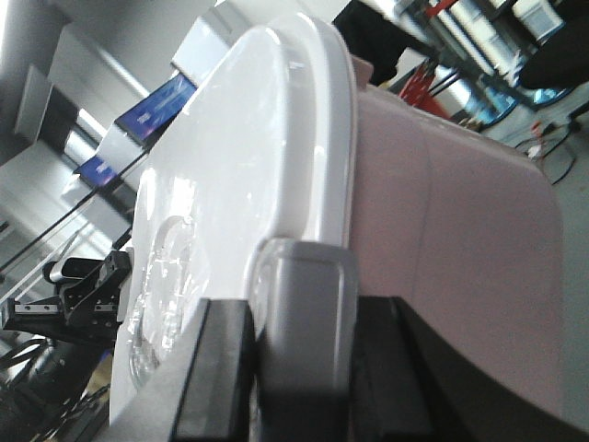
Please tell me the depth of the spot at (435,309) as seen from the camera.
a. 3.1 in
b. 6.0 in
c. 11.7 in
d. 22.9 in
b.
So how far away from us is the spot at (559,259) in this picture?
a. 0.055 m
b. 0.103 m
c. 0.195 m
c.
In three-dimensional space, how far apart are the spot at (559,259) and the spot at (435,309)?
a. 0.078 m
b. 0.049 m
a.
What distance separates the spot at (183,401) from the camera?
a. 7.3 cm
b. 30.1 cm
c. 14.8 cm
a.
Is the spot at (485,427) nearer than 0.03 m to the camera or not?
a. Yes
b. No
b.
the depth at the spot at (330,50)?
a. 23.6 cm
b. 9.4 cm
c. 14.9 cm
c.
